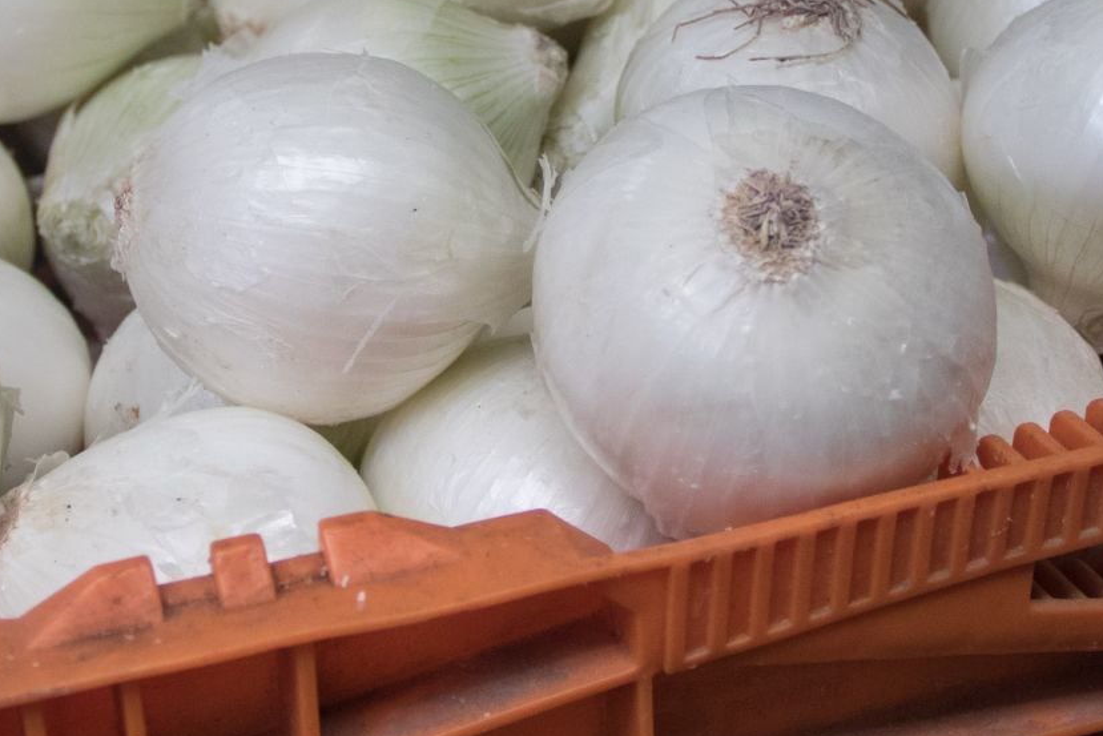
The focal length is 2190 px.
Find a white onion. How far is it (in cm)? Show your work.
Pixel: (760, 309)
Edges: (535, 258), (990, 361)
Span in the image = sqrt((990 - 535)^2 + (361 - 258)^2) = 467 px
Physical span ≈ 10.0 cm
Depth = focal length * physical span / span in the image = 2190 * 10.0 / 467 = 46.9 cm
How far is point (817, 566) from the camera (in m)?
0.464
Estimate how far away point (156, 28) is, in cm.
57.9
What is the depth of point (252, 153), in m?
0.493
